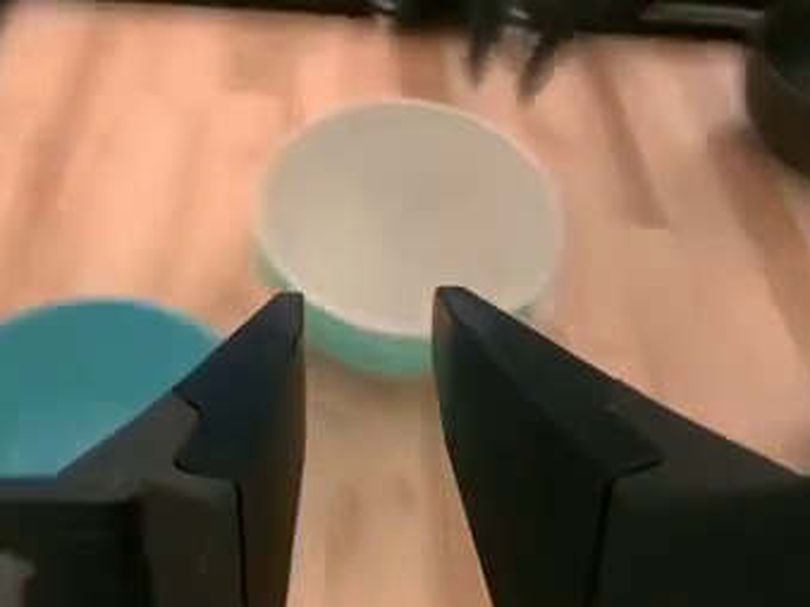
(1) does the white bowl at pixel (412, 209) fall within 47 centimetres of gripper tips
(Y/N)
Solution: Y
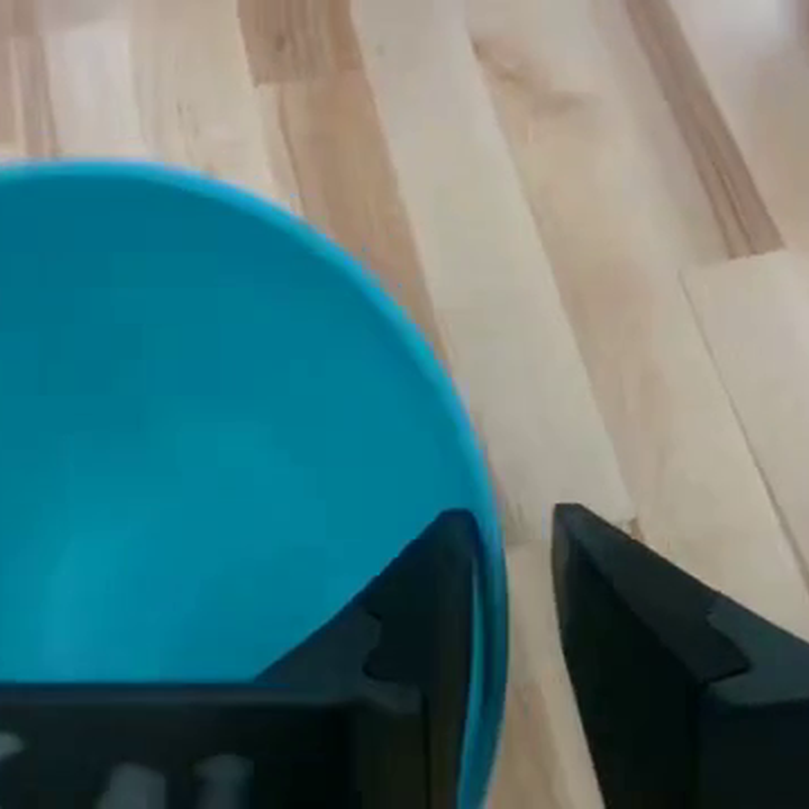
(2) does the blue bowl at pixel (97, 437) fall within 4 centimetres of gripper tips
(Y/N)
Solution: N
